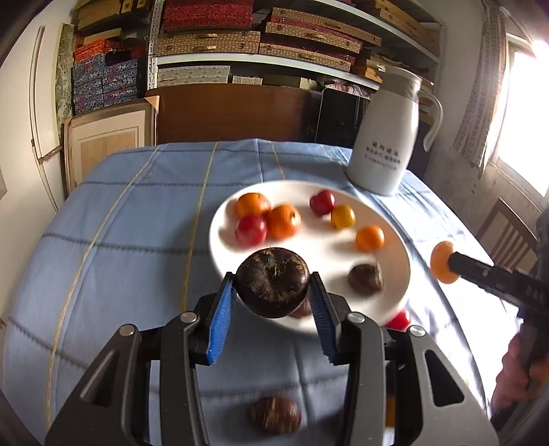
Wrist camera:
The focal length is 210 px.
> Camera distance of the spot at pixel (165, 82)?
82.9 cm
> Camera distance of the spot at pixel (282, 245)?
26.7 cm
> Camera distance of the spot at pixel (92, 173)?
35.3 cm
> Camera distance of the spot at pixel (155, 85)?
81.3 cm
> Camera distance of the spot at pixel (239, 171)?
42.5 cm
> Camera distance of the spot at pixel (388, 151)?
37.6 cm
